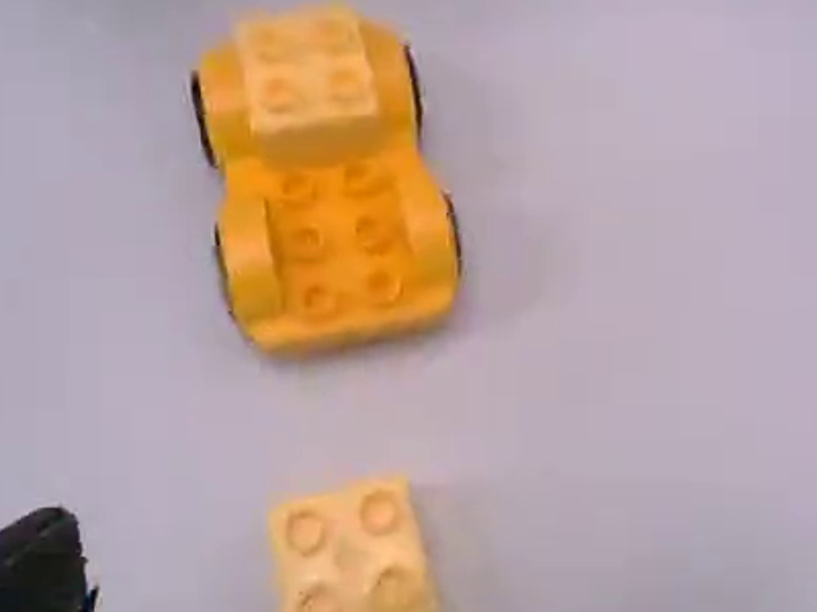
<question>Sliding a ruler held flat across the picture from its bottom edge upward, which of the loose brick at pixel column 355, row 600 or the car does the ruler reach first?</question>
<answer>the loose brick</answer>
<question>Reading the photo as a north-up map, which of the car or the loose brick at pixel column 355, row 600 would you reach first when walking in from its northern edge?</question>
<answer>the car</answer>
